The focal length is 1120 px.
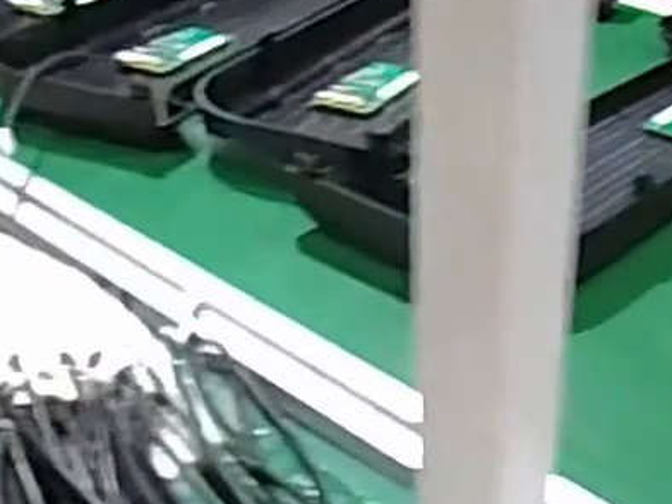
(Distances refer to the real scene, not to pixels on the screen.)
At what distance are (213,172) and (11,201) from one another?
0.12 m

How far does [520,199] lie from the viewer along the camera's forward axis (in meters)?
0.35

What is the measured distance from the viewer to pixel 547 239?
14.57 inches

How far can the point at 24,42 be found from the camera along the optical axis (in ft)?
3.20

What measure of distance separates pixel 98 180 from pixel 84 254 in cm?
11.8

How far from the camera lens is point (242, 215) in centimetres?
74.5

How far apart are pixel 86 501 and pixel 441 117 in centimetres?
23.4

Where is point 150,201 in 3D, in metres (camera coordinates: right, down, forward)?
(-0.116, -0.034, 0.775)

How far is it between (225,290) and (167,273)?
1.44 inches

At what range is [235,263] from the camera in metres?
0.71

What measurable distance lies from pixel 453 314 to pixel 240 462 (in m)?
0.19

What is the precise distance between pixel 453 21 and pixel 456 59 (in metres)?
0.01

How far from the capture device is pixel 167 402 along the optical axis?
56.4 cm

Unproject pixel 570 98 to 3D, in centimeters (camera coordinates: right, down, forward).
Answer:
(7.5, -4.9, 35.2)

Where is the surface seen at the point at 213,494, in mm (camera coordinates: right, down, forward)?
(-48, 102, 505)

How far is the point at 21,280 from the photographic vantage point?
660mm

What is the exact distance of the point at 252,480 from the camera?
0.53 meters

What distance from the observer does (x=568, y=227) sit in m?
0.38
